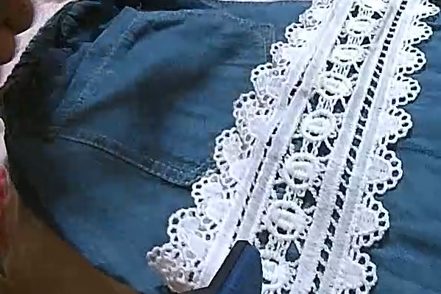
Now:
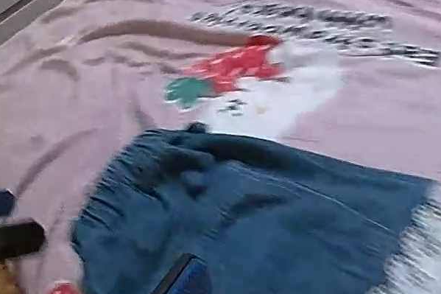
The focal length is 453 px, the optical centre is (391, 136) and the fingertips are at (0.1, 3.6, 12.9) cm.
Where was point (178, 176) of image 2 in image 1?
[88, 26]
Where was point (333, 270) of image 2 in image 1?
[221, 66]
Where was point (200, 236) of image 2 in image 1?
[101, 57]
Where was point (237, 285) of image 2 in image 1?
[132, 90]
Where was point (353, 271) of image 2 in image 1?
[240, 63]
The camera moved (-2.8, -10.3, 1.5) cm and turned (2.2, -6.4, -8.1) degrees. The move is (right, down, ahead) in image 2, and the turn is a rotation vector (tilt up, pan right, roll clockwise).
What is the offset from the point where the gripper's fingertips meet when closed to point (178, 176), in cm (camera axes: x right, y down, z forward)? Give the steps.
Same point in image 1: (88, 26)
Lens distortion: too large to triangulate
Estimated depth ≈ 22.8 cm
Right of the camera ≈ -11.7 cm
Down from the camera ≈ 2.2 cm
From the fingertips = (right, down, depth) − fingertips = (-11.7, 2.2, 22.8) − (0.1, 3.6, 12.9) = (-11.8, -1.4, 9.9) cm
Between the fingers? no
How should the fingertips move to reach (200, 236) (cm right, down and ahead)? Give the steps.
Same point in image 1: (101, 57)
Lens distortion: too large to triangulate
Estimated depth ≈ 21.2 cm
Right of the camera ≈ -9.7 cm
Down from the camera ≈ 5.0 cm
From the fingertips = (right, down, depth) − fingertips = (-9.7, 5.0, 21.2) − (0.1, 3.6, 12.9) = (-9.8, 1.4, 8.3) cm
Between the fingers? no
